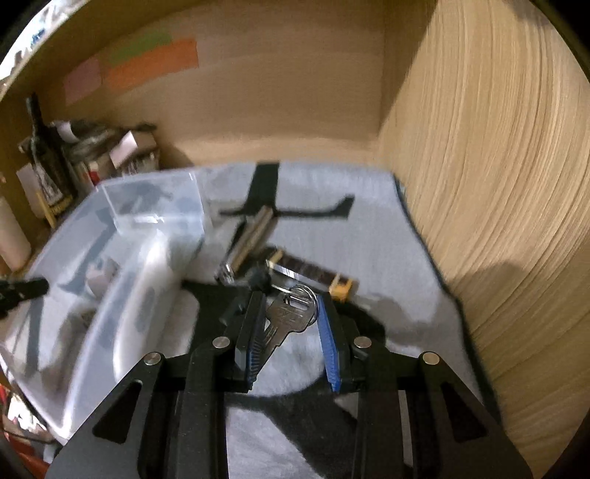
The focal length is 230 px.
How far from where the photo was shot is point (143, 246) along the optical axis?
23.9 cm

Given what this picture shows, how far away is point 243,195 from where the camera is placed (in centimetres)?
31.1

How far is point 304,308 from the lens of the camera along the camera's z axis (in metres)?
0.120

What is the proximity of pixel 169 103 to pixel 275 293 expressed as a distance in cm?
39.8

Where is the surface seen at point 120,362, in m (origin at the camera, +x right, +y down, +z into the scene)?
(-0.121, 0.086, 0.112)

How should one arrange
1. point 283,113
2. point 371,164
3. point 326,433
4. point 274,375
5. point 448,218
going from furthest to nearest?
point 371,164 > point 283,113 > point 448,218 > point 274,375 > point 326,433

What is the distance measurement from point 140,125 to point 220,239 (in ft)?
0.994

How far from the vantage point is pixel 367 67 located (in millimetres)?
277

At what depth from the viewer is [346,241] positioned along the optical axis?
23.9 centimetres

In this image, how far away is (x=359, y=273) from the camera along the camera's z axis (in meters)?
0.205

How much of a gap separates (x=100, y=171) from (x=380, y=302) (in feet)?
1.624

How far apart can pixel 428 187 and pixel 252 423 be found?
0.904ft

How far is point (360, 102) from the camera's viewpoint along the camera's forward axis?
12.74 inches

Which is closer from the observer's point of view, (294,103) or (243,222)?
(243,222)

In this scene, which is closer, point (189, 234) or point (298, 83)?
point (189, 234)

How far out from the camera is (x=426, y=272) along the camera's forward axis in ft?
0.641

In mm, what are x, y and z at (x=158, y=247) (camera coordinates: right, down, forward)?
(-118, 4, 181)

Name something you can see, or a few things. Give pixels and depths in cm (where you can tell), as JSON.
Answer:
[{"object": "silver key", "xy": [291, 317], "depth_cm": 11.3}, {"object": "bin", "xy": [156, 206], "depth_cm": 24.6}, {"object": "wooden side wall", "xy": [498, 184]}, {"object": "ring", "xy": [307, 292]}]
